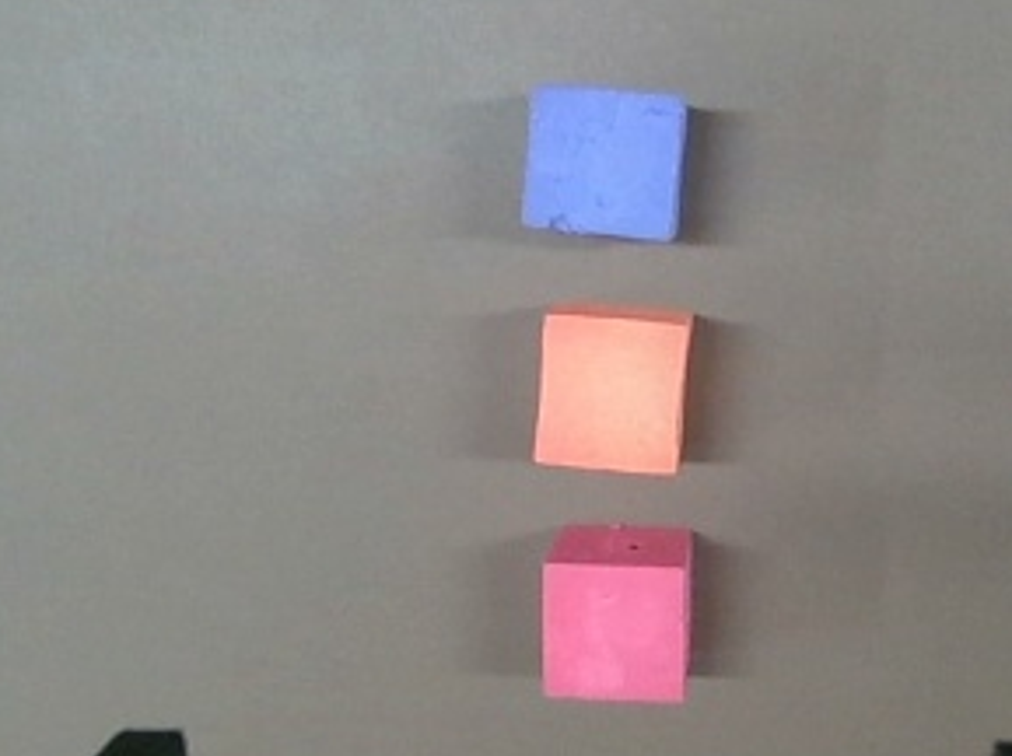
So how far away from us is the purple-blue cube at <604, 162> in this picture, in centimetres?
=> ~55.1 cm
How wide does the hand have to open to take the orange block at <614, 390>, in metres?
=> ~0.060 m
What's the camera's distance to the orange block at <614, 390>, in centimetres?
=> ~56.4 cm
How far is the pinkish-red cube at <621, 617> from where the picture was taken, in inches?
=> ~22.5 in
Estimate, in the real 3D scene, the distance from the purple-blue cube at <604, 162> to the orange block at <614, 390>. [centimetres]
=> ~9.4 cm
